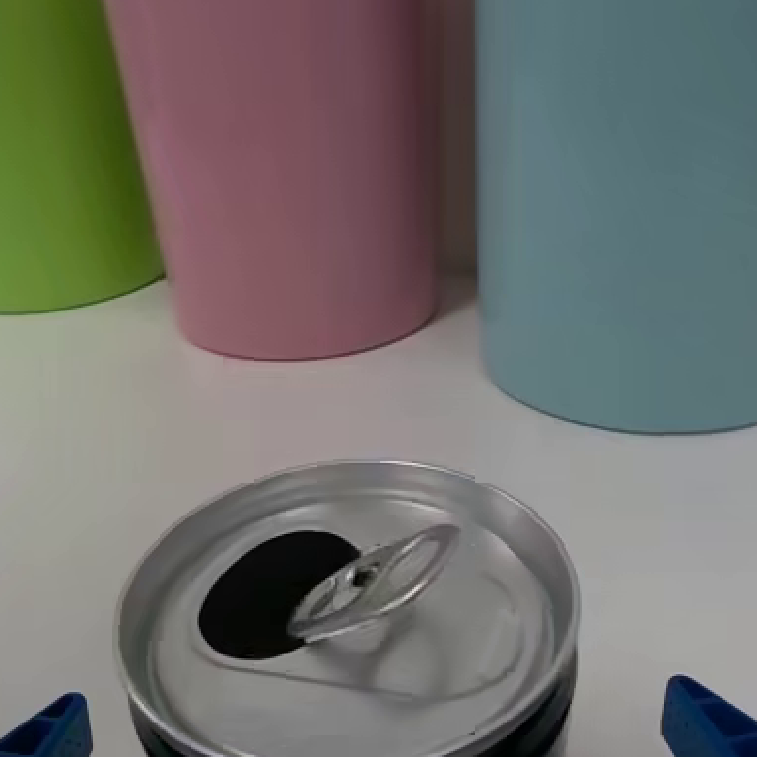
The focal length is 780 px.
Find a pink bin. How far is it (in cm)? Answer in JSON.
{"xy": [276, 69], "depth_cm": 31.6}
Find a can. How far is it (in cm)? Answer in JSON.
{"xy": [355, 740], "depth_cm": 7.3}
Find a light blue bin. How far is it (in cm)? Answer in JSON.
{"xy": [667, 99], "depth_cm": 24.3}
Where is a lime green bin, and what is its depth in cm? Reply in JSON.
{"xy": [20, 152], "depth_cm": 42.0}
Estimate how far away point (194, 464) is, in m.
0.311
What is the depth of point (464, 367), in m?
0.372
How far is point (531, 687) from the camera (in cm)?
7.7
